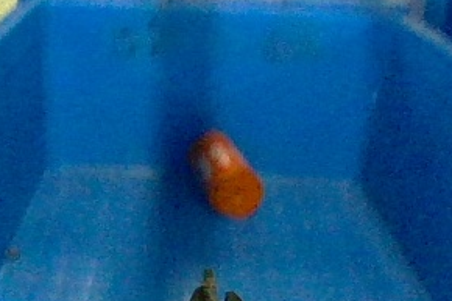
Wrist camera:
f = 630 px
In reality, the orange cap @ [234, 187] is 42mm wide.
